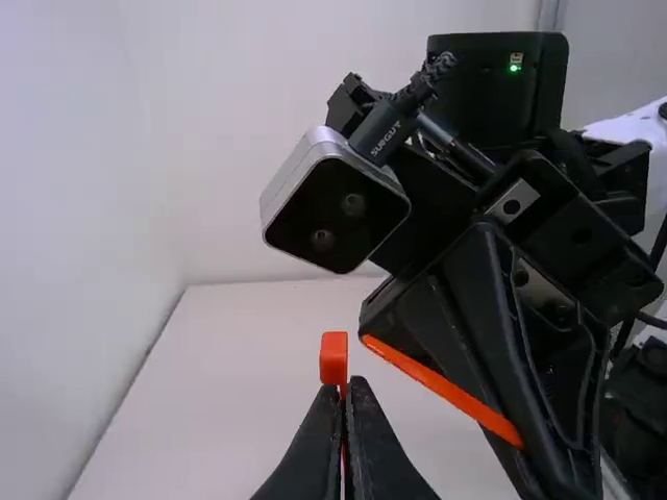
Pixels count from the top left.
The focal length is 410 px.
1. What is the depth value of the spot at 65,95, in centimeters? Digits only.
58
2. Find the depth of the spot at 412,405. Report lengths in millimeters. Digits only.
628
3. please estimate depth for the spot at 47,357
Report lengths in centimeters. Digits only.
51
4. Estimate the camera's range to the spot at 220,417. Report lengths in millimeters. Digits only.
619
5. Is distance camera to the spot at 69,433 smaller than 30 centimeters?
no
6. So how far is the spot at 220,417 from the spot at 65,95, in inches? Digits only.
21
